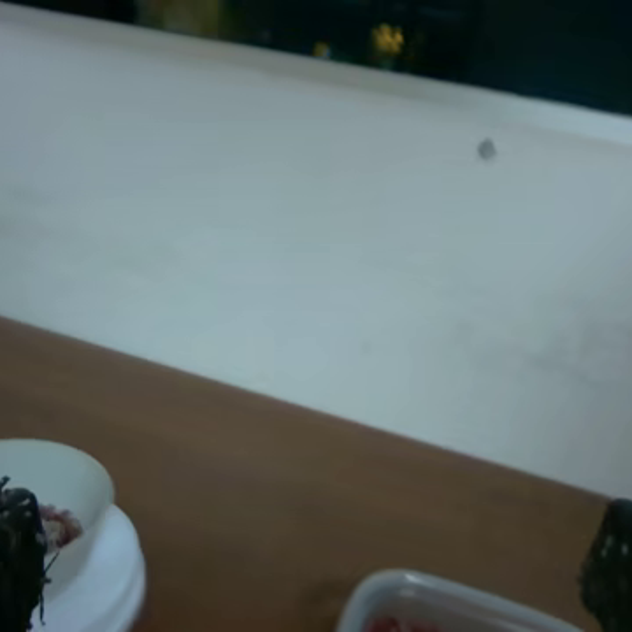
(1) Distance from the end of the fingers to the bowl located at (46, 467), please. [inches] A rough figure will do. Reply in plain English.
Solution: The straight-line distance between the gripper tips and the bowl located at (46, 467) is 14 inches.
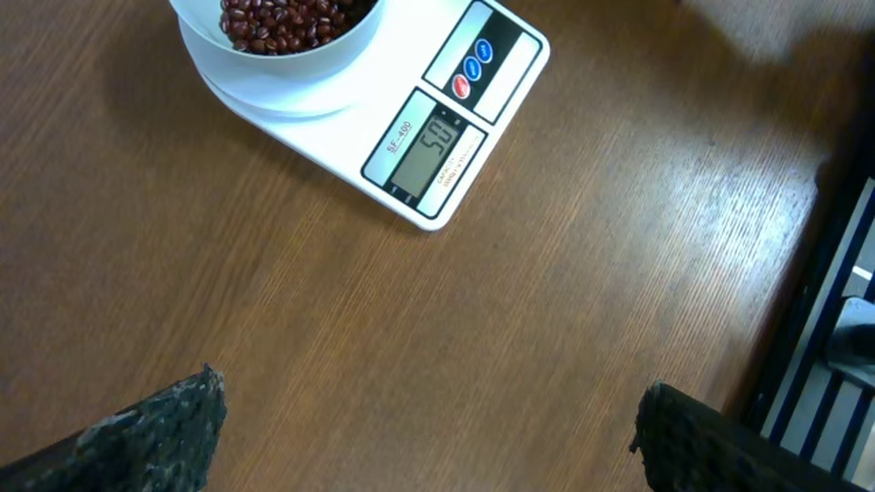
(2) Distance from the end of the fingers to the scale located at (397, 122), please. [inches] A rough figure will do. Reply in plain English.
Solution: The straight-line distance between the gripper tips and the scale is 8 inches.
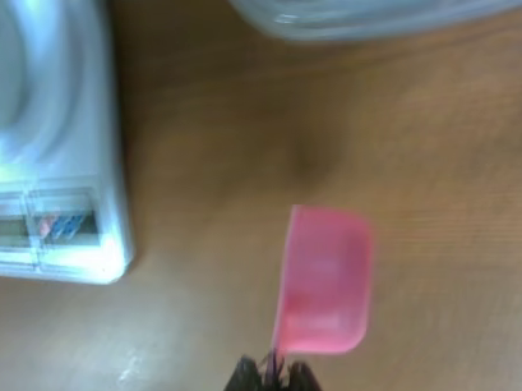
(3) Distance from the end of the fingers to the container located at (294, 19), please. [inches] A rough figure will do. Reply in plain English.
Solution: The straight-line distance between the gripper tips and the container located at (294, 19) is 5 inches.
